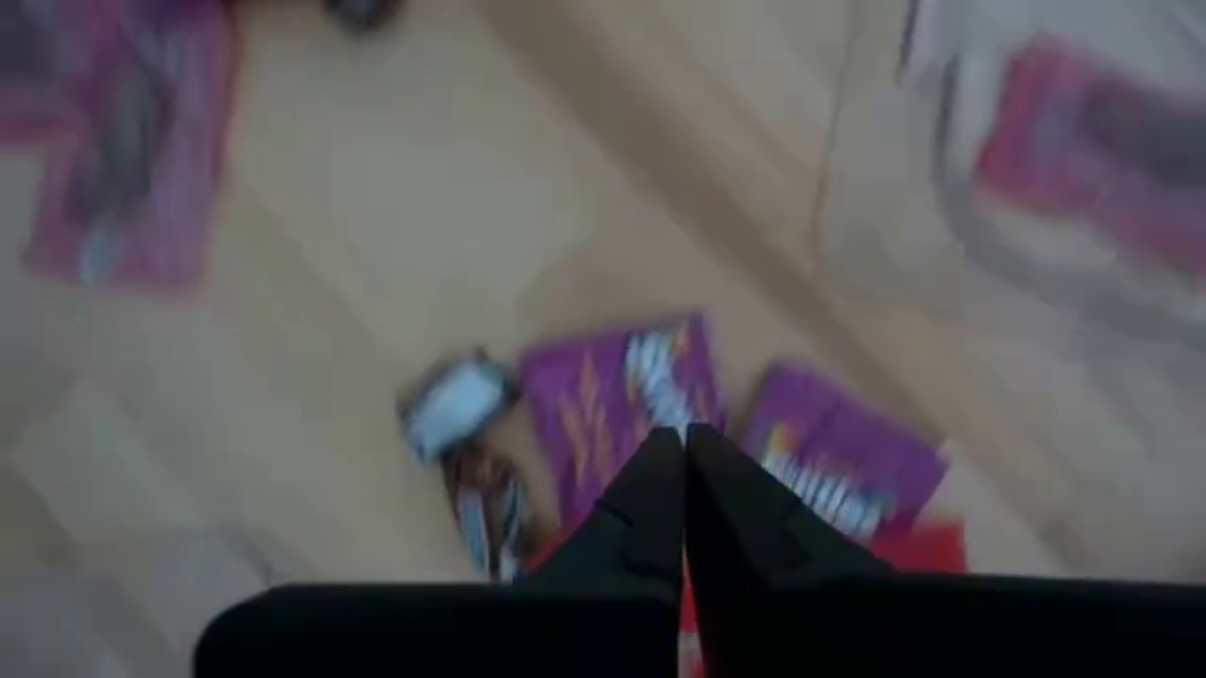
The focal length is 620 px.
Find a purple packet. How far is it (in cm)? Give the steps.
Position in the image: (613, 385)
Edge pixels: (541, 439), (717, 403)
Size in pixels = sqrt((717 - 541)^2 + (439 - 403)^2) = 180 px
Real size: about 6.5 cm
Distance from the camera = focal length * real size / size in pixels = 620 * 6.5 / 180 = 22.4 cm
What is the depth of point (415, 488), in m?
0.229
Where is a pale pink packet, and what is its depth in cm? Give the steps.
Position in the image: (132, 168)
Edge pixels: (80, 129), (221, 155)
Size in pixels = sqrt((221 - 80)^2 + (155 - 129)^2) = 143 px
Real size: about 5.4 cm
Distance from the camera = focal length * real size / size in pixels = 620 * 5.4 / 143 = 23.4 cm
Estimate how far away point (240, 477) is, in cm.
22.8
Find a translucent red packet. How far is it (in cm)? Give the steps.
Position in the image: (1095, 147)
Edge pixels: (1087, 217), (1142, 83)
Size in pixels = sqrt((1142 - 1087)^2 + (217 - 83)^2) = 145 px
Real size: about 5.8 cm
Distance from the camera = focal length * real size / size in pixels = 620 * 5.8 / 145 = 24.8 cm
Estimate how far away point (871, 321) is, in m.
0.234
